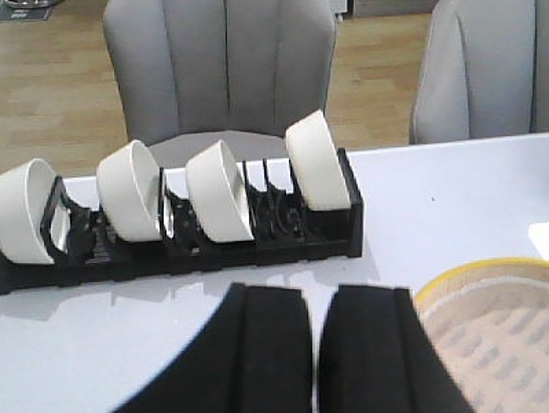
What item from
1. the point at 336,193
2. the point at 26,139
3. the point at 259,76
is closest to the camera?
the point at 336,193

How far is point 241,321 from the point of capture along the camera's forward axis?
101 mm

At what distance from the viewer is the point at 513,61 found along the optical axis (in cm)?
107.0

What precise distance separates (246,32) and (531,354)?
1.10 metres

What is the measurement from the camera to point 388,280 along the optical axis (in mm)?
726

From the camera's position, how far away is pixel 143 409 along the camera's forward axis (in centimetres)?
8.0

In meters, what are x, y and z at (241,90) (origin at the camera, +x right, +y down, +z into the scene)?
(-0.075, -0.265, 1.534)

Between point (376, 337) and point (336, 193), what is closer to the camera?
point (376, 337)

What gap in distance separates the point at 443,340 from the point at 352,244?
235 millimetres

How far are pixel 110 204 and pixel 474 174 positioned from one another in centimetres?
46.8

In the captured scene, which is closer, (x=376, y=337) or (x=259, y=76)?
(x=376, y=337)

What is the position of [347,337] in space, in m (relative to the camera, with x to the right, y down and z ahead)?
(0.010, 0.019, 0.097)

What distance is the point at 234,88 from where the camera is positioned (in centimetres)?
154.1

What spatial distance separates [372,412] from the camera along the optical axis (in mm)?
82

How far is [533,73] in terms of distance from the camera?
1.09 m

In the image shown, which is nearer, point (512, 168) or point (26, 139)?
point (512, 168)

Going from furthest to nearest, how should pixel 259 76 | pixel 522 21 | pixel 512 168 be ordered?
pixel 259 76, pixel 522 21, pixel 512 168

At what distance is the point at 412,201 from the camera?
2.753 feet

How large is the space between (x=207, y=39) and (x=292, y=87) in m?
0.22

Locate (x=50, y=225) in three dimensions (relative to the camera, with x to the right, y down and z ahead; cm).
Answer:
(-23.8, 1.9, 74.1)

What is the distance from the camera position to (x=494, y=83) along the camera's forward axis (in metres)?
1.07

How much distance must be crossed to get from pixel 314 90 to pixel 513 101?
0.46 m

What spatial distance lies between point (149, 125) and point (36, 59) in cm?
198.2
